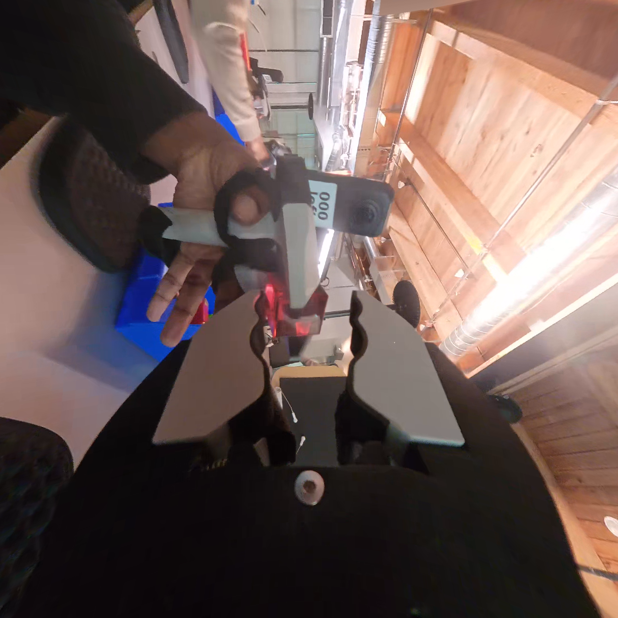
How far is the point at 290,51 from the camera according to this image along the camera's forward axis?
4.873 meters

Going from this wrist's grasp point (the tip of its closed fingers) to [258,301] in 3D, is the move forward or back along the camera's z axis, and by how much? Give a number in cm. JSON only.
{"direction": "back", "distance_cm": 2.9}

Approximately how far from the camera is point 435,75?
12.009 ft

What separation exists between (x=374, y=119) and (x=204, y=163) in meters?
5.345

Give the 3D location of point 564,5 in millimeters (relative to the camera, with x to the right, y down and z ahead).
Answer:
(2071, -2460, 2100)

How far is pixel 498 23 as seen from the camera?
2.661 m

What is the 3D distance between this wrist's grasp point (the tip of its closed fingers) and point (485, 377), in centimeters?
267.2

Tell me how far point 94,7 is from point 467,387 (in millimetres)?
300

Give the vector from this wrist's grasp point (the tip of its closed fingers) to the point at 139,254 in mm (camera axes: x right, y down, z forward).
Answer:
(-216, -62, 186)

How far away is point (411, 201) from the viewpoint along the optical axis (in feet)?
15.289

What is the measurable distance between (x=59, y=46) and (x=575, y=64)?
3.487 m

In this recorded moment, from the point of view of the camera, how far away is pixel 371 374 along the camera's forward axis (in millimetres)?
79

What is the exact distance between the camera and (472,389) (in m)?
0.075

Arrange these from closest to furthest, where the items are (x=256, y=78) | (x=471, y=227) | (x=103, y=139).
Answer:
(x=103, y=139) < (x=256, y=78) < (x=471, y=227)

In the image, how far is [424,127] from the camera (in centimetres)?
404.9

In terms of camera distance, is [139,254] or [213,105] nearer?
[139,254]

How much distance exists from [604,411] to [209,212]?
3318 millimetres

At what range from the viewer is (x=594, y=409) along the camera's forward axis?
2212 millimetres

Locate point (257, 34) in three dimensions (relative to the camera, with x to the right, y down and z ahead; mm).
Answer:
(-908, -4816, 4556)

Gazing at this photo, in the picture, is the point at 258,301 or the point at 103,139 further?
the point at 103,139

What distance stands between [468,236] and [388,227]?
2069mm

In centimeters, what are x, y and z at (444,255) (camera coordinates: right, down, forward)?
(206.8, -82.4, 396.2)

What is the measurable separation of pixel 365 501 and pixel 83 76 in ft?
0.898

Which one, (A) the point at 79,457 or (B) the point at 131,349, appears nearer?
(A) the point at 79,457

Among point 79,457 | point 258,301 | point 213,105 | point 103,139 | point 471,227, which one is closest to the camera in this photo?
point 258,301

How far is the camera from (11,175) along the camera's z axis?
0.640ft

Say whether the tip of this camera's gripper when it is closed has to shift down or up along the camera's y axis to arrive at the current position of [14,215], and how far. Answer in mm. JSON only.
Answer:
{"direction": "up", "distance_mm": 62}
